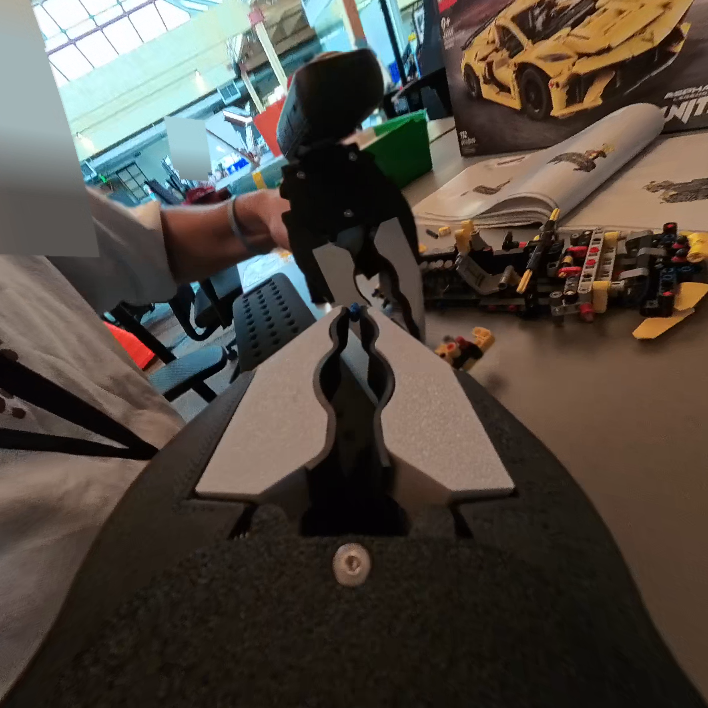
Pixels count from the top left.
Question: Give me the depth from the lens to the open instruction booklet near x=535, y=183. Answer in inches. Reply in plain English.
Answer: Roughly 12.9 inches.

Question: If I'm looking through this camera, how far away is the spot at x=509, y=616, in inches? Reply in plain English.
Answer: It's about 1.8 inches away.

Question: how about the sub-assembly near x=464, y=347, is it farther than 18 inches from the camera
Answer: no

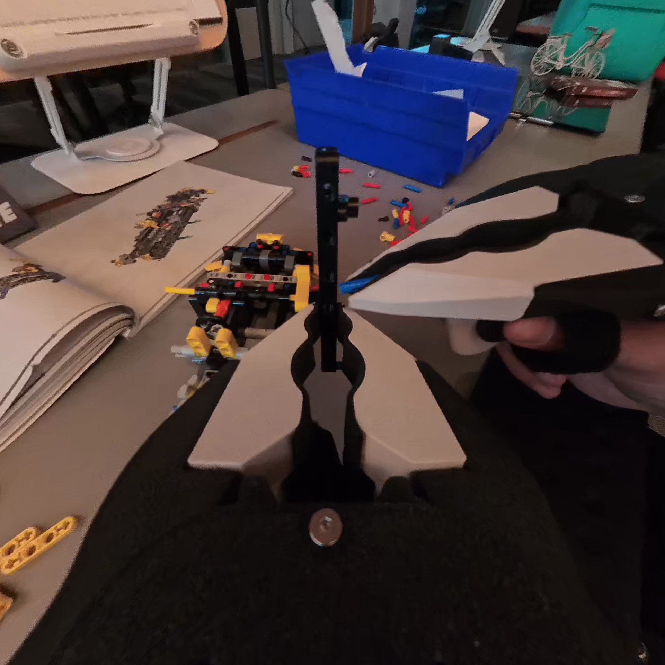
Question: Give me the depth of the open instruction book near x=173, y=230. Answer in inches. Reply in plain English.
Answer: Roughly 12.4 inches.

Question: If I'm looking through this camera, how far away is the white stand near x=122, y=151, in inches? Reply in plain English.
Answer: It's about 16.3 inches away.

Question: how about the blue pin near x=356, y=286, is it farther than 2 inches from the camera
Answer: yes

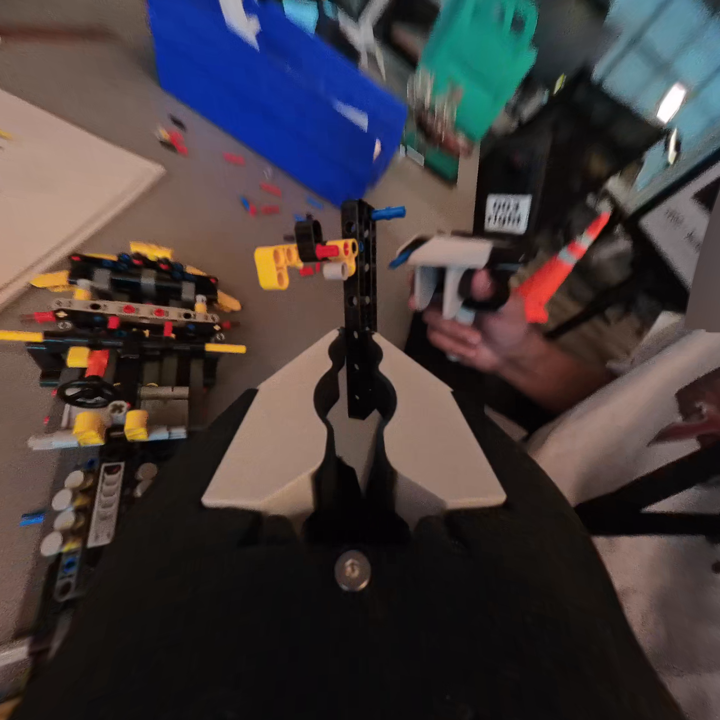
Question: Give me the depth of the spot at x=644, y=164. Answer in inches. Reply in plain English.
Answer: Roughly 159.3 inches.

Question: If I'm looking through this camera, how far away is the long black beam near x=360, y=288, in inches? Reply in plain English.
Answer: It's about 5.2 inches away.

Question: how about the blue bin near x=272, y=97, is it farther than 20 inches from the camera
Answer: no

